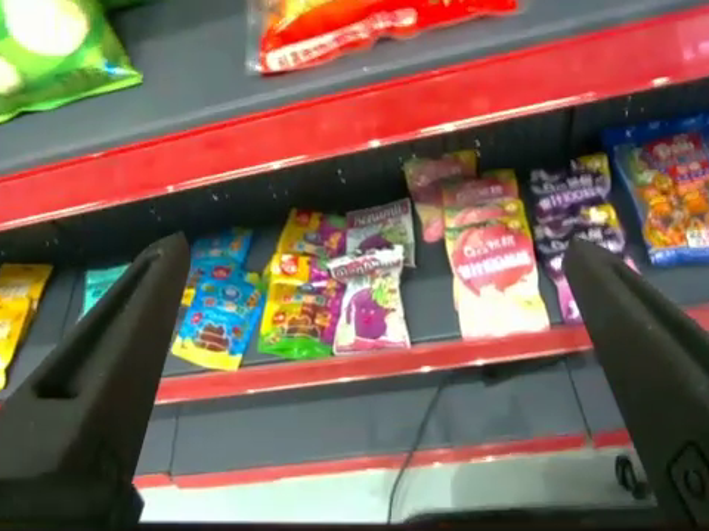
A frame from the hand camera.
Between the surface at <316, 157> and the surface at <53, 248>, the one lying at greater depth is the surface at <53, 248>.
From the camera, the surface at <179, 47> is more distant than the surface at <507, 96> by 9 centimetres.
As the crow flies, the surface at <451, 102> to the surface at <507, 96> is 4 centimetres.
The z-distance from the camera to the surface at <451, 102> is 32 centimetres.
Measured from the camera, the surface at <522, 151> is 76 centimetres away.
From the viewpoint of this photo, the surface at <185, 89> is 37 centimetres away.
